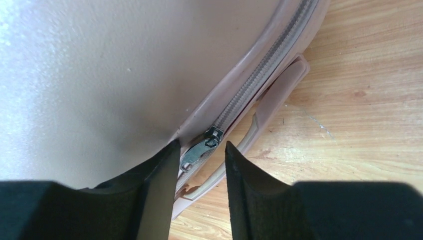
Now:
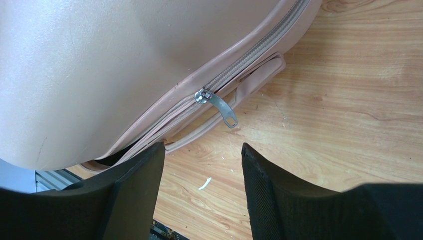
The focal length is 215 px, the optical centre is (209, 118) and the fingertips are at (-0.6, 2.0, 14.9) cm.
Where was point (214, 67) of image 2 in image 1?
[220, 96]
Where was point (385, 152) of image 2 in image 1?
out of view
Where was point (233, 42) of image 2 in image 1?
[237, 60]
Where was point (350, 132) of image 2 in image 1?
[420, 126]
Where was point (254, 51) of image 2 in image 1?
[268, 62]
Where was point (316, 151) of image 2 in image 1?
[375, 159]
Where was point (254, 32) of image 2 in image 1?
[263, 38]
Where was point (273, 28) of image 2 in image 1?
[287, 25]
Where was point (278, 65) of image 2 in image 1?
[302, 69]
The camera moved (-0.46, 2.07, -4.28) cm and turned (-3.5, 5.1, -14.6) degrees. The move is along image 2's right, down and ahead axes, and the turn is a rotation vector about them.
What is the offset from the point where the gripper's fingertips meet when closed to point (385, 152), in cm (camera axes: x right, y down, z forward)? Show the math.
Same point in image 1: out of view, so can't triangulate
Depth by eye ≈ 21.2 cm
Right of the camera ≈ 17.6 cm
Down from the camera ≈ 3.4 cm
Offset = (right, down, depth) − fingertips = (17.6, 3.4, 21.2) − (-0.6, 2.0, 14.9) = (18.2, 1.4, 6.3) cm
Is that point where the fingertips would close? no
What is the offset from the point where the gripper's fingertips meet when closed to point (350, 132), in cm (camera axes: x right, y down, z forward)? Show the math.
Same point in image 1: (420, 126)
Lens distortion: small
Without the rotation = (420, 126) rotated by (3.5, -5.1, 14.6) degrees = (378, 159)
Parallax in x = 378 − 350 = 28 px
Pixels from centre = 378 − 209 = 169 px
Depth = (focal length × move right − pixels from centre × move ahead) ÷ parallax = (215 × (-0.46) − 169 × (-4.28)) ÷ 28 = (-98.9 − (-723.32)) ÷ 28 = 624.42 ÷ 28 = 22.3 cm
Right of the camera ≈ 14.8 cm
Down from the camera ≈ 1.4 cm
Offset = (right, down, depth) − fingertips = (14.8, 1.4, 22.3) − (-0.6, 2.0, 14.9) = (15.4, -0.6, 7.4) cm
Is that point where the fingertips would close? no
